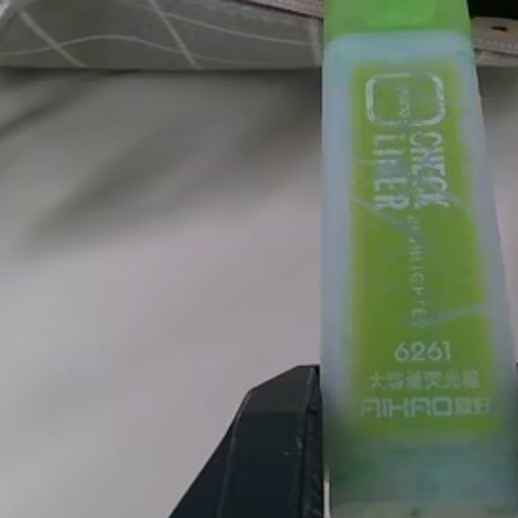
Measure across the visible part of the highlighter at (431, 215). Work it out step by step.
True size ~ 2.2 cm
Edge pixels: (322, 220), (493, 213)
Apparent size = sqrt((493 - 322)**2 + (220 - 213)**2) = 171 px
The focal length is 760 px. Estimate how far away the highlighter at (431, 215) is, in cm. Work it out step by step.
Depth = focal length * true size / apparent size = 760 * 2.2 / 171 = 9.8 cm
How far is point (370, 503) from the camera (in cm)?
8.5
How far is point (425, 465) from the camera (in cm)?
8.3
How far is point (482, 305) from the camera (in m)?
0.09
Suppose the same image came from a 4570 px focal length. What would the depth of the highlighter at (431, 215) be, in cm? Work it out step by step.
Depth = focal length * true size / apparent size = 4570 * 2.2 / 171 = 58.8 cm
